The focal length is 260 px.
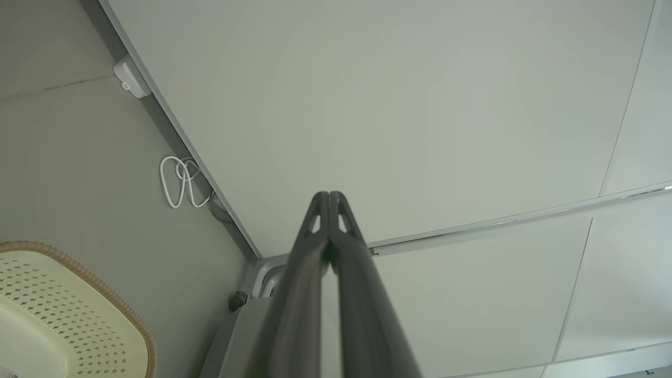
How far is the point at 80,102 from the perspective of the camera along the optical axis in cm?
51.4

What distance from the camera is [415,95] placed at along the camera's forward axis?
25.41 inches

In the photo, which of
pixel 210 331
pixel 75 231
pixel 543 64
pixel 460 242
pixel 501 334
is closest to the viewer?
pixel 75 231

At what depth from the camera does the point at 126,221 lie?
0.566 metres

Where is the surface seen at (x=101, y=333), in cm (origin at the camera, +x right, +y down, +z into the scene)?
(-37.1, 24.0, 38.2)

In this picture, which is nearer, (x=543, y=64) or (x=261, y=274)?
(x=543, y=64)

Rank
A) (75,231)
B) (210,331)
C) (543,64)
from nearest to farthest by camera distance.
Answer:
(75,231) → (543,64) → (210,331)

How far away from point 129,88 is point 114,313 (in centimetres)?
55.6

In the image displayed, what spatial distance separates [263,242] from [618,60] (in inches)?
44.82

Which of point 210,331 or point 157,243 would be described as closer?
point 157,243

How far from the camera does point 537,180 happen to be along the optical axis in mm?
767

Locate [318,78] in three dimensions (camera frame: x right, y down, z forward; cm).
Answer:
(-4.2, -25.4, 62.7)

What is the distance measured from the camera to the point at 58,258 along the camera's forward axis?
303 millimetres

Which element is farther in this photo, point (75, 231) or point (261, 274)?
point (261, 274)

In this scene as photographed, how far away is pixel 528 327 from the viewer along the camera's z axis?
1.160m

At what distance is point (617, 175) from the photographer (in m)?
0.727

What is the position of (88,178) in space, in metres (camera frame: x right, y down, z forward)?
(-0.506, -0.007, 0.503)

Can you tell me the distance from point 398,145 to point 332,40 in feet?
1.045

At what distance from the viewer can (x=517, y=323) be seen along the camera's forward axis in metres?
1.142

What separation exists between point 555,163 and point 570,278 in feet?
1.882

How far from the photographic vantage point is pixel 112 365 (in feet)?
1.256

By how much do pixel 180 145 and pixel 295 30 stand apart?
0.502 meters
